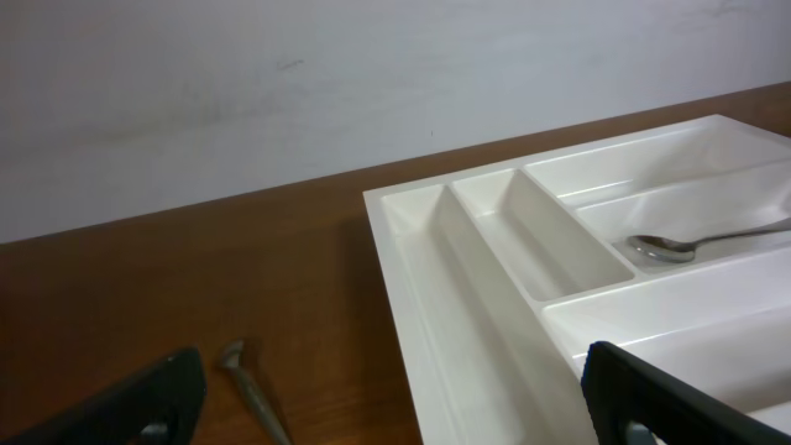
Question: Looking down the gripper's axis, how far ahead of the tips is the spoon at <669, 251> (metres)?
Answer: Close to 0.236 metres.

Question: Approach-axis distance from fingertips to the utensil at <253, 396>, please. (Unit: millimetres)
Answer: Roughly 134 millimetres.

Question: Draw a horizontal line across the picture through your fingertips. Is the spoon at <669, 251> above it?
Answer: Yes.

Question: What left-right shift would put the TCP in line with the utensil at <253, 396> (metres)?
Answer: 0.103 metres left.

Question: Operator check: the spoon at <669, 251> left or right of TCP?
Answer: I'm going with right.

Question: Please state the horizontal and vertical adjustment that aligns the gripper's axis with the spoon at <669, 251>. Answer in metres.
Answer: You'd move 0.242 metres right and 0.105 metres down.

